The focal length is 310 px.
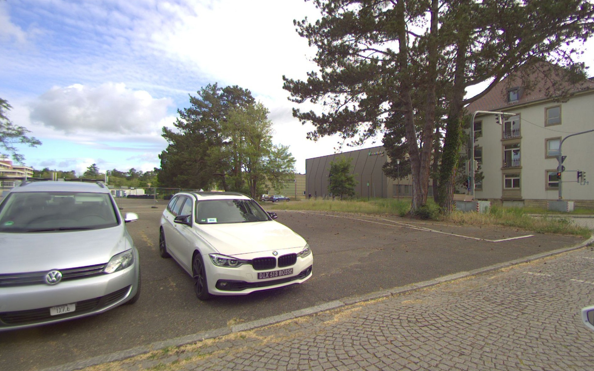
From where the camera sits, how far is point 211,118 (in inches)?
1983

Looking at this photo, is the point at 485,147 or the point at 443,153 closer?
the point at 443,153

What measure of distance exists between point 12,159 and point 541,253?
18944mm

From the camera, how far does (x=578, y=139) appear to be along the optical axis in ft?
106

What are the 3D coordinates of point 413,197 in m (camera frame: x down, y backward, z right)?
(0.64, -16.96, 6.46)

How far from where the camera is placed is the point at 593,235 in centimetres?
1102

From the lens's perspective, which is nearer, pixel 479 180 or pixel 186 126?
pixel 479 180

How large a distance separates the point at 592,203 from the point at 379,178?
29615 mm

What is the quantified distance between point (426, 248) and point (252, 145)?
3731 cm

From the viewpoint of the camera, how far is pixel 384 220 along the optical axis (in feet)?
46.4

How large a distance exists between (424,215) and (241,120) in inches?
1214

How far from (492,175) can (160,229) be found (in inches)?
1714

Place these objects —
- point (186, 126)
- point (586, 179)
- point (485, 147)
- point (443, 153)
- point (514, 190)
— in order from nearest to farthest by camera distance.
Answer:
1. point (443, 153)
2. point (586, 179)
3. point (514, 190)
4. point (485, 147)
5. point (186, 126)

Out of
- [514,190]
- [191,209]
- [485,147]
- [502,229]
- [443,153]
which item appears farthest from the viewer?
[485,147]

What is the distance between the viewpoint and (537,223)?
11.9m

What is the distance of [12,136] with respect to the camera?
11.8m

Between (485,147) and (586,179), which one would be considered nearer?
(586,179)

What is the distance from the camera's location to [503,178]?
1577 inches

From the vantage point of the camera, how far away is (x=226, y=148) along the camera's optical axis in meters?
47.5

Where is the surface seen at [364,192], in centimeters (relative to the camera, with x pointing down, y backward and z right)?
(137, -5965, 1320)

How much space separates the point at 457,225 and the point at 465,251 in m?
5.38

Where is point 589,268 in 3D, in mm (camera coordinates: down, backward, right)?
(1633, -6233, 6005)

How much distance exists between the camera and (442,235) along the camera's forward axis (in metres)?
10.1
